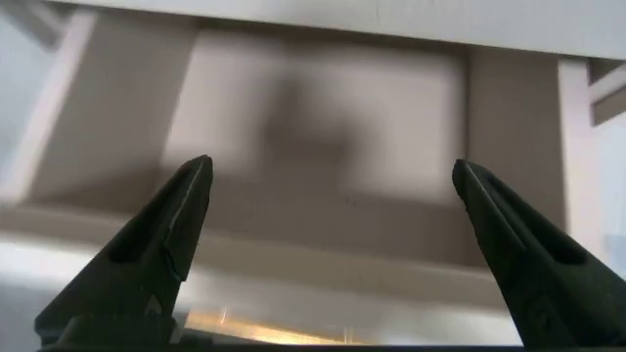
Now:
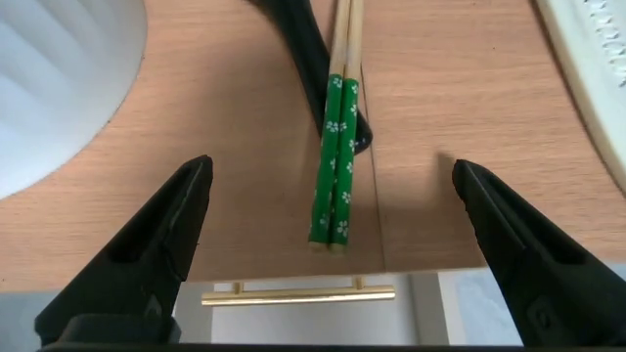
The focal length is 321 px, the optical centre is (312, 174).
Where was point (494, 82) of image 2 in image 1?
out of view
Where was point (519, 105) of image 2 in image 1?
out of view
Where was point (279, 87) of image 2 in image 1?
out of view
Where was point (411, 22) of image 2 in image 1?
out of view
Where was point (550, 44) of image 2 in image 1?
out of view
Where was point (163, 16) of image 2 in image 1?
out of view
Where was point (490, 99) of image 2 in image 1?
out of view
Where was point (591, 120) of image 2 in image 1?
out of view
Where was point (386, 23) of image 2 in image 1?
out of view
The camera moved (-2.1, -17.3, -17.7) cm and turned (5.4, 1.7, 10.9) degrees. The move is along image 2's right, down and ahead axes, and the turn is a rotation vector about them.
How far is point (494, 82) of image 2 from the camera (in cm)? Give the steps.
Same point in image 1: out of view, so can't triangulate
Estimated depth ≈ 17.8 cm
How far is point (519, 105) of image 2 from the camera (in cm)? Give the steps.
Same point in image 1: out of view, so can't triangulate
Estimated depth ≈ 17.2 cm
